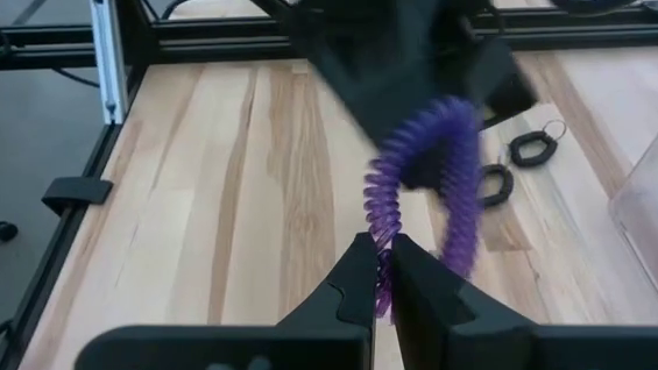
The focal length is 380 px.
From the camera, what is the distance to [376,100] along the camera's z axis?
13.2cm

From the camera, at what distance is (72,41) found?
504 millimetres

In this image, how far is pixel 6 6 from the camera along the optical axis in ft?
7.410

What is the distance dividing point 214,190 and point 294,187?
76 mm

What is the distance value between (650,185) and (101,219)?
0.473 metres

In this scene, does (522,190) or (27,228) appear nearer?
(522,190)

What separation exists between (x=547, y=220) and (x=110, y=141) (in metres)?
0.444

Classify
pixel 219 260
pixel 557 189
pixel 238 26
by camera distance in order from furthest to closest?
1. pixel 238 26
2. pixel 557 189
3. pixel 219 260

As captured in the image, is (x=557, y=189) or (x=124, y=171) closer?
(x=557, y=189)

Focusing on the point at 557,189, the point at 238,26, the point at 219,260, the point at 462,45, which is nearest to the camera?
the point at 462,45

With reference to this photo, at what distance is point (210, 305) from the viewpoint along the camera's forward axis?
300 mm

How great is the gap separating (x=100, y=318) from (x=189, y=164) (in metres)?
0.157

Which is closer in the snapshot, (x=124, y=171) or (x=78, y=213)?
(x=78, y=213)

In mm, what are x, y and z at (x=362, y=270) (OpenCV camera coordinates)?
(7, 18, 80)

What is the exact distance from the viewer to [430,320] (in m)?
0.066

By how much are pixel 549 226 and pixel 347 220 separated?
18.0 cm

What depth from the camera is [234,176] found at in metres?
0.376

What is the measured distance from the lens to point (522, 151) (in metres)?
0.379

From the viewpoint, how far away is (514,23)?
0.499 metres

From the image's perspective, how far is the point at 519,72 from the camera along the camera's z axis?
184 mm

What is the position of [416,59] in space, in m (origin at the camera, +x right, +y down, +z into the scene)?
(0.031, -0.044, 0.132)

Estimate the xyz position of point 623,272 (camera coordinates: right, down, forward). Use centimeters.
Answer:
(24.3, 7.2, 29.8)

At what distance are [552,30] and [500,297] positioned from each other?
15.27 inches
